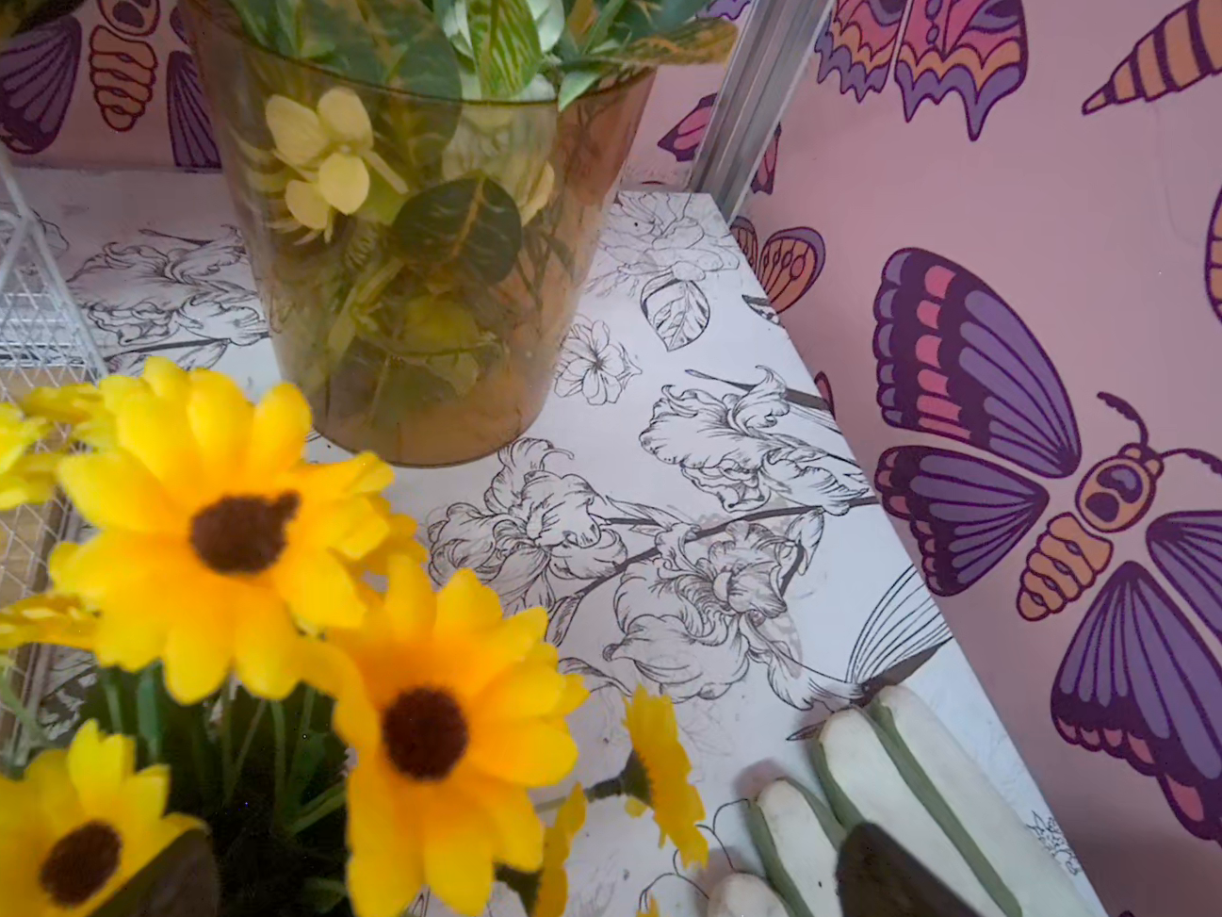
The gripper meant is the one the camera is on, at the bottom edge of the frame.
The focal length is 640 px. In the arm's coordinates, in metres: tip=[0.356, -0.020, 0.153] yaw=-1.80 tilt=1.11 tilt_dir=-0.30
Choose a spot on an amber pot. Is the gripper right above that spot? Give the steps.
Amber pot: at (422, 320)
Spot straight below the gripper: (532, 865)
Gap right in the image: about -0.036 m
Gap up in the image: about 0.179 m
Image right, in the arm's axes = (cos(yaw), sin(yaw)) = (cos(-1.80), sin(-1.80)) = (-0.227, -0.974)
Image up, in the arm's axes = (-sin(yaw), cos(yaw)) = (0.974, -0.227)
Move = gap right * image right + gap up * image up = -0.036 * (-0.227, -0.974) + 0.179 * (0.974, -0.227) = (0.183, -0.006) m
Goal = tip + move = (0.356, -0.020) + (0.183, -0.006) = (0.539, -0.026) m
Length of the move = sqrt(0.183^2 + (-0.006)^2) = 0.183 m
Lined up (within 0.02 m)? 0.183 >= 0.02, so no
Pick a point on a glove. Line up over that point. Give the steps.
Glove: at (813, 831)
Spot straight below the gripper: (532, 865)
Gap right in the image: about 0.123 m
Gap up in the image: about 0.035 m
Image right, in the arm's axes = (cos(yaw), sin(yaw)) = (cos(-1.80), sin(-1.80)) = (-0.227, -0.974)
Image up, in the arm's axes = (-sin(yaw), cos(yaw)) = (0.974, -0.227)
Move = gap right * image right + gap up * image up = 0.123 * (-0.227, -0.974) + 0.035 * (0.974, -0.227) = (0.006, -0.128) m
Goal = tip + move = (0.356, -0.020) + (0.006, -0.128) = (0.362, -0.148) m
Length of the move = sqrt(0.006^2 + (-0.128)^2) = 0.128 m
Already lined up (within 0.02 m)? 0.128 >= 0.02, so no
